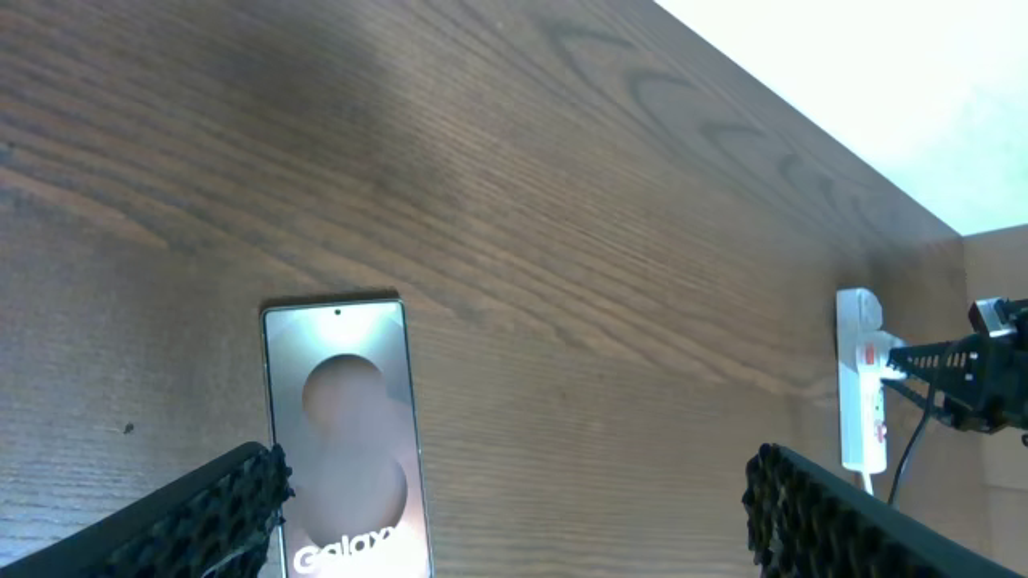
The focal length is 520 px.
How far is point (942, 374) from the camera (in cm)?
49.1
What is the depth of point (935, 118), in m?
0.623
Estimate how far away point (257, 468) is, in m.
0.094
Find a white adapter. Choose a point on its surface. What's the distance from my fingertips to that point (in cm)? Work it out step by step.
Where the fingertips would meet: at (513, 474), depth ≈ 9.5 cm
White adapter: at (864, 344), depth ≈ 57.8 cm
Ahead = object depth - fingertip depth = 57.8 - 9.5 = 48.3 cm
Right of the fingertips ≈ 38.8 cm
Down from the fingertips ≈ 2.8 cm
Distance = √(ahead² + right² + down²) = √(48.3² + 38.8² + 2.8²) = 62.0 cm
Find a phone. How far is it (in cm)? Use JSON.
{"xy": [338, 360], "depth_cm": 28.6}
